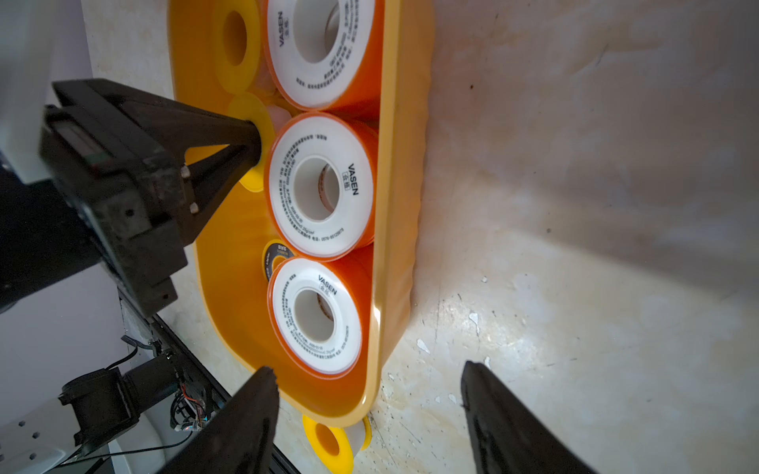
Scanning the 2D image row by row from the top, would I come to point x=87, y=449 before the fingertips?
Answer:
No.
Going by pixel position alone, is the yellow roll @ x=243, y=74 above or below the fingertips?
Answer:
The yellow roll @ x=243, y=74 appears above the fingertips in the image.
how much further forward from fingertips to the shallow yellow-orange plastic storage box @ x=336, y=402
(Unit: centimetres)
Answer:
Still 3.2 centimetres.
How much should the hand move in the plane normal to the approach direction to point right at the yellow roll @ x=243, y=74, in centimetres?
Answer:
To line the gripper up with the yellow roll @ x=243, y=74 in its own frame, it should move 8.3 centimetres left and 9.4 centimetres up.
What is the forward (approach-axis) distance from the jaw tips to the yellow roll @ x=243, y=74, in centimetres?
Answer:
12.9 centimetres in the pointing direction.
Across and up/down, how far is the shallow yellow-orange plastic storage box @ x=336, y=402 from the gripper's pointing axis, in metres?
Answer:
The gripper should go 0.021 metres left and 0.063 metres down.
